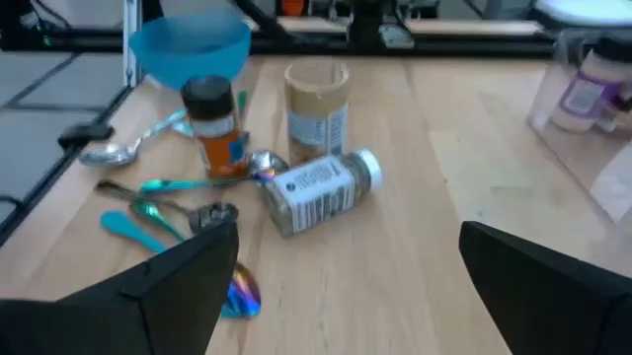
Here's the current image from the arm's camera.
In its own frame, the gripper should go toward the white bottle at (x=604, y=73) by 31 cm right and 4 cm up.
Measured along the approach axis, the fingertips are short of the purple label at (x=589, y=93) by 28 cm.
The axial distance from the jaws to the orange spice jar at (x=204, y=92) is 18 cm.
The axial distance from the jaws to the white bottle at (x=604, y=73) is 28 cm.
Aligning the claw with the orange spice jar in the end effector's frame takes 11 cm left and 3 cm up.
